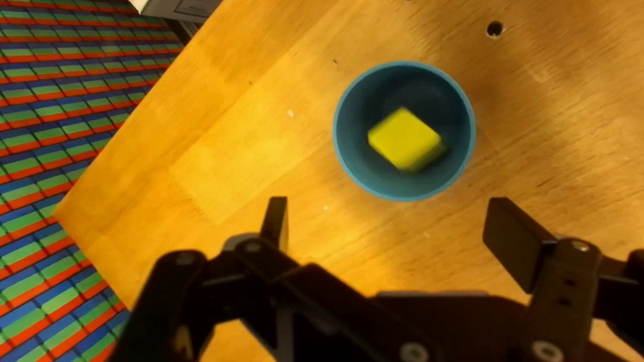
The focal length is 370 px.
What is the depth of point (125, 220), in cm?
43.5
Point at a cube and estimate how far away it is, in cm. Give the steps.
Pixel: (404, 137)
Edge pixels: (389, 161), (423, 122)
Span in pixels = √((423 - 389)² + (161 - 122)²) = 52 px
Real span ≈ 3.3 cm
Depth = focal length · real span / span in pixels = 370 · 3.3 / 52 = 23.5 cm
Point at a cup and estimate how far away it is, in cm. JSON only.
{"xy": [352, 150], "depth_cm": 23.9}
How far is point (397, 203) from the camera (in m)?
0.303
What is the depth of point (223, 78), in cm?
33.0
